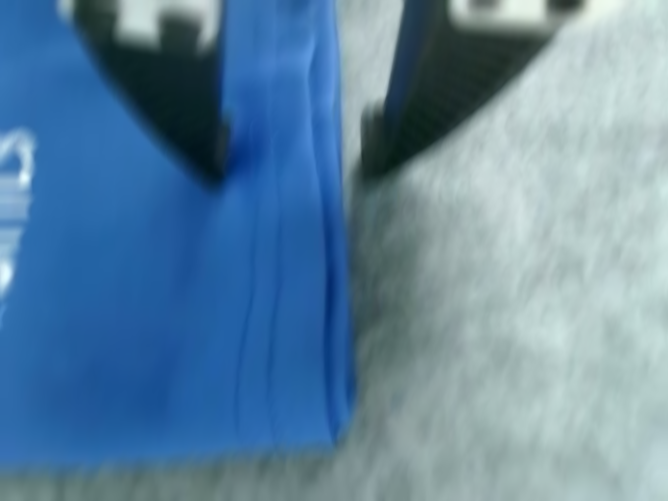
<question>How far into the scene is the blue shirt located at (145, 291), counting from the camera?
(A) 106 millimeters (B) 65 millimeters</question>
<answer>A</answer>
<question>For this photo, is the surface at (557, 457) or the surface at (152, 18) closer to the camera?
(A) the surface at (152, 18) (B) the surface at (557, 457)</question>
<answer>A</answer>
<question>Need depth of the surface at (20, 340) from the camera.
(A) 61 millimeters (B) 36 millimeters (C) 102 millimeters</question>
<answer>C</answer>
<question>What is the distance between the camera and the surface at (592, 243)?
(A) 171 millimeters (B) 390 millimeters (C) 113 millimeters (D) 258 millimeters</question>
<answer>C</answer>
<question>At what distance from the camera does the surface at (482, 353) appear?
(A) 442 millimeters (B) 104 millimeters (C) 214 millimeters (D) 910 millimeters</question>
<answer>B</answer>
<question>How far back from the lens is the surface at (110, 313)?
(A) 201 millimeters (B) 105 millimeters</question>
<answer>B</answer>
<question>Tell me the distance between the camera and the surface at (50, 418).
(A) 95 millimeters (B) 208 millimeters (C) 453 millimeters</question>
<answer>A</answer>
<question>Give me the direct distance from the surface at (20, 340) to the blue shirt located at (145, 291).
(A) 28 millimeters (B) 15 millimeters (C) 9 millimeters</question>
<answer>A</answer>
